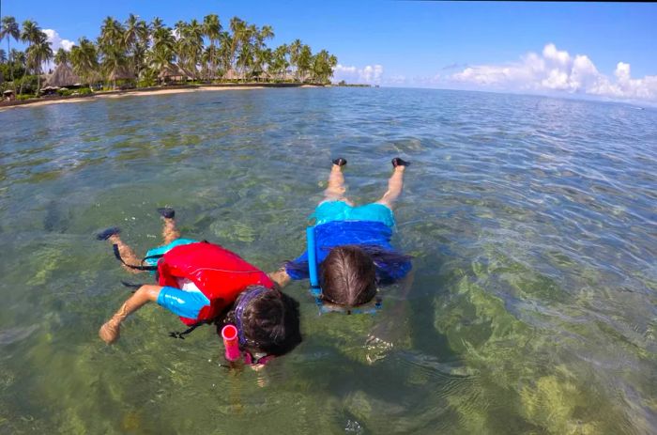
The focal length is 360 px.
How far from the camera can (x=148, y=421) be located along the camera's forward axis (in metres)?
2.75

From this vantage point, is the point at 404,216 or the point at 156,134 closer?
the point at 404,216

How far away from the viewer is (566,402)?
9.49 feet

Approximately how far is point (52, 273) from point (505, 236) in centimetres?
632

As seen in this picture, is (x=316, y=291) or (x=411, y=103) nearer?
(x=316, y=291)

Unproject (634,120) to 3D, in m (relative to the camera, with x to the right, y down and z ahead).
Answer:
(26.89, -8.48, 31.53)

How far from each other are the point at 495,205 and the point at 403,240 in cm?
265

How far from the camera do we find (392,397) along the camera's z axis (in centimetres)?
294

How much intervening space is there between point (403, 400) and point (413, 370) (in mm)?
323

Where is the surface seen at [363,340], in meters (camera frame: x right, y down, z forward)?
(0.34, 1.19, 3.49)

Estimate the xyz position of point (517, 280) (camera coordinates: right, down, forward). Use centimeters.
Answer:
(235, 78, 447)

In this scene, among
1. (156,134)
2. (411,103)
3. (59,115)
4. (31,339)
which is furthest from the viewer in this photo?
(411,103)

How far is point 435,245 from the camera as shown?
5.25 meters

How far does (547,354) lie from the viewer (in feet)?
11.0

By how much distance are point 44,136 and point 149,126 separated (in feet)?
13.5

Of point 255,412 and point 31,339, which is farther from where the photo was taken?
point 31,339

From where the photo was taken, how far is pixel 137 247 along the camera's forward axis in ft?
17.0

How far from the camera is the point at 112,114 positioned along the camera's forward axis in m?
23.7

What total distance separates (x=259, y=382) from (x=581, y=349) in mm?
3021

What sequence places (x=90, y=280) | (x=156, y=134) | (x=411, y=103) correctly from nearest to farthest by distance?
(x=90, y=280) → (x=156, y=134) → (x=411, y=103)

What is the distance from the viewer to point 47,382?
3.04 metres

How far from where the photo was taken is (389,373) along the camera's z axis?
3150 mm

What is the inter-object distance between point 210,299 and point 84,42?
7080cm
